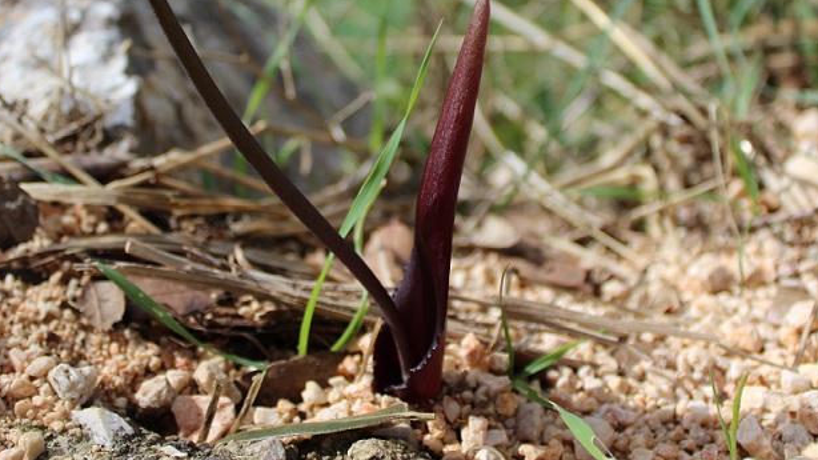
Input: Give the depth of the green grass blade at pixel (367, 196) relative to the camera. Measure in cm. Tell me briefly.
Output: Roughly 32.5cm from the viewpoint.
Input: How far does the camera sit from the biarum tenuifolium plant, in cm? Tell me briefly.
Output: Its depth is about 31.3cm.
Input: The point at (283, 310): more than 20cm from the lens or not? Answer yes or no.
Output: yes
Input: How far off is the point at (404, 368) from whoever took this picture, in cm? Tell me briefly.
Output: The point at (404, 368) sits about 32.7cm away.
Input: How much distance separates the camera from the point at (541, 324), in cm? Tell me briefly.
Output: Looks like 36.6cm.
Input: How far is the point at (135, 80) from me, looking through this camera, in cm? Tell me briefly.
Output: Maybe 42.1cm.
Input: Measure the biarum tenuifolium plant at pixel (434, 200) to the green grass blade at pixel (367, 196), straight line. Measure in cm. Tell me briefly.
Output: 1.9cm
